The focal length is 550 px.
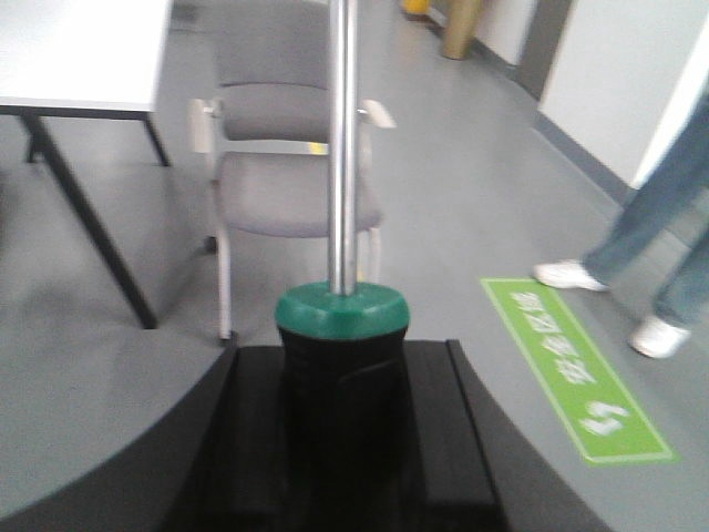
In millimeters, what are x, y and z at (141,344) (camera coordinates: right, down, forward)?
(-576, 291, 1575)

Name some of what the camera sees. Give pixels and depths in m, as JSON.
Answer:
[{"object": "green floor marking", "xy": [576, 372], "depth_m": 1.728}]

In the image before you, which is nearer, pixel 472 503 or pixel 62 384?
pixel 472 503

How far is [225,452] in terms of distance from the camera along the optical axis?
8.3 centimetres

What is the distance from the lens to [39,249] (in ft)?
6.084

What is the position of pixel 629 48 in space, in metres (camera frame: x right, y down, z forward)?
(1.370, -0.929, 2.635)

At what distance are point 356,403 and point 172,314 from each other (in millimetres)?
1687

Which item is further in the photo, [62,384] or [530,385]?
[530,385]

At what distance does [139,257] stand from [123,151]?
0.799m

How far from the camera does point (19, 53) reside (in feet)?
4.306

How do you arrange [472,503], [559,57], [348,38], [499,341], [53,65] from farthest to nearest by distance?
[559,57] → [499,341] → [53,65] → [348,38] → [472,503]

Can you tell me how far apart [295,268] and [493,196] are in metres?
1.167

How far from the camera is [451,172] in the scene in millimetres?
2786

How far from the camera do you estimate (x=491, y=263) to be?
2.162m

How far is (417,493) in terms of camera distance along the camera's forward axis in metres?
0.077

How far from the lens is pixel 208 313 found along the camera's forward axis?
1710 millimetres

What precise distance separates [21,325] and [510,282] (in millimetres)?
1629

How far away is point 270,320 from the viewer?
1711 millimetres
